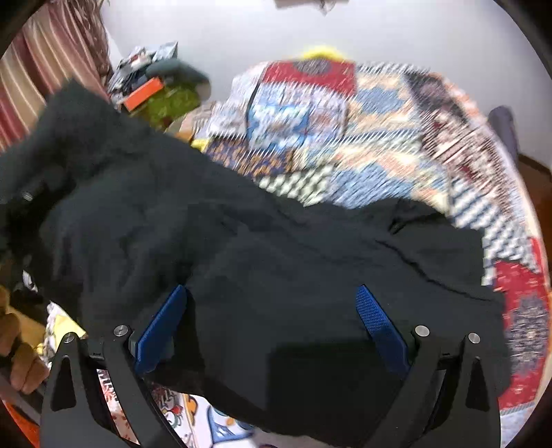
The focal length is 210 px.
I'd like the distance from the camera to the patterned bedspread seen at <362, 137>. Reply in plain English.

Roughly 0.365 metres.

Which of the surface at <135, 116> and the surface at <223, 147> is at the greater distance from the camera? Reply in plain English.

That's the surface at <135, 116>.

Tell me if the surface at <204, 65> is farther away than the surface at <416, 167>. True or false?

true

